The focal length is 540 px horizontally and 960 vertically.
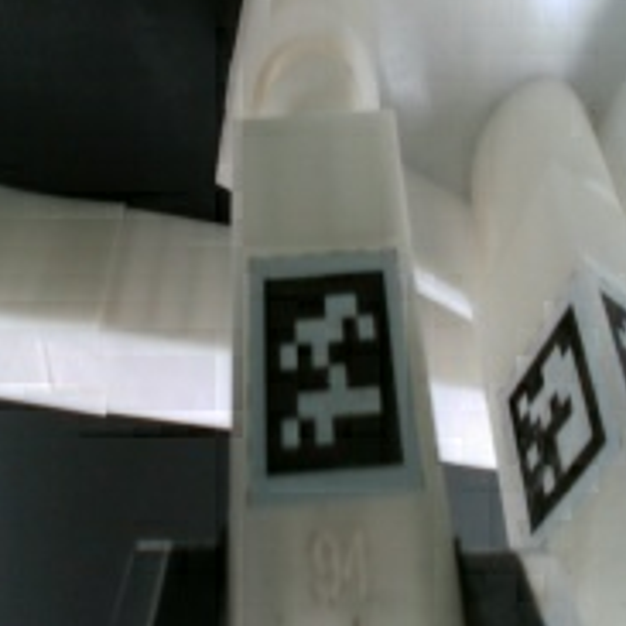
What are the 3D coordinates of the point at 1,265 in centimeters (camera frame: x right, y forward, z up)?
(-8.4, 14.5, 0.7)

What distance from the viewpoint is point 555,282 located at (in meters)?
0.119

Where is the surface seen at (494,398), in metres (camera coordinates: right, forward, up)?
(0.043, 0.130, -0.011)

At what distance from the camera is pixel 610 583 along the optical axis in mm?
95

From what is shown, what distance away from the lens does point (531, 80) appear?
0.145 meters

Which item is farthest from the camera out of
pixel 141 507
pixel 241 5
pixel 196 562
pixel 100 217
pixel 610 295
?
pixel 141 507

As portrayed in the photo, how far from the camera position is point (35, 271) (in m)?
0.146

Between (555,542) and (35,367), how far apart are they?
0.424ft

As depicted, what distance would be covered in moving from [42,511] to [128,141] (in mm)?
122

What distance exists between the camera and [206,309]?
14.7cm

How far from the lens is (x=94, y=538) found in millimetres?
237

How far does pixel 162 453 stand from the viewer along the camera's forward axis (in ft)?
0.696

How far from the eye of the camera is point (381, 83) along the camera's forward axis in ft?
0.475

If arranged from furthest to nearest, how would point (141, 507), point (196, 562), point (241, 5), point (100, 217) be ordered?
point (141, 507) → point (100, 217) → point (241, 5) → point (196, 562)

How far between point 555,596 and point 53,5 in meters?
0.135

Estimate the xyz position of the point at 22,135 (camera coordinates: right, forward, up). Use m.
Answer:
(-0.083, 0.152, 0.028)

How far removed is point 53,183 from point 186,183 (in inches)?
1.55

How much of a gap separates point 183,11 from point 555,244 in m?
0.096

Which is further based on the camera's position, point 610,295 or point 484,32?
point 484,32

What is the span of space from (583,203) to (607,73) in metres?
0.030

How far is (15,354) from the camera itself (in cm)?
14.4

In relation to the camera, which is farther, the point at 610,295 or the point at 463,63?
the point at 463,63
